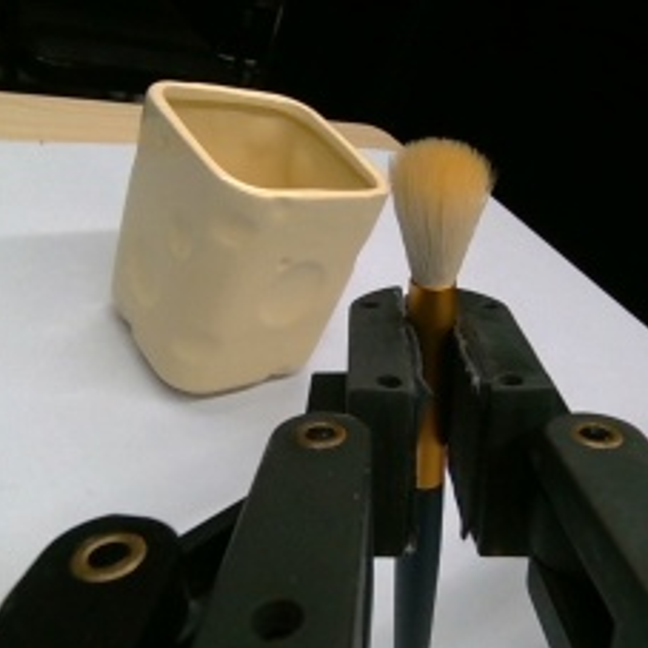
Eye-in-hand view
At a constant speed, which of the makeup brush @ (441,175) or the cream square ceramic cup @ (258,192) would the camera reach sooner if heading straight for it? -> the makeup brush
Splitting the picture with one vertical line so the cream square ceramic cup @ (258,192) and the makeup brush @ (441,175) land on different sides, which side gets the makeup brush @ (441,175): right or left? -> right
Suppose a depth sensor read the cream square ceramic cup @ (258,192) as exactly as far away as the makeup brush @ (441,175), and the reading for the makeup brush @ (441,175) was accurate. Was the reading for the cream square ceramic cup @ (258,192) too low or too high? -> too low
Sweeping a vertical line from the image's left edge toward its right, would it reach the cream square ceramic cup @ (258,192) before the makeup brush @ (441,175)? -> yes
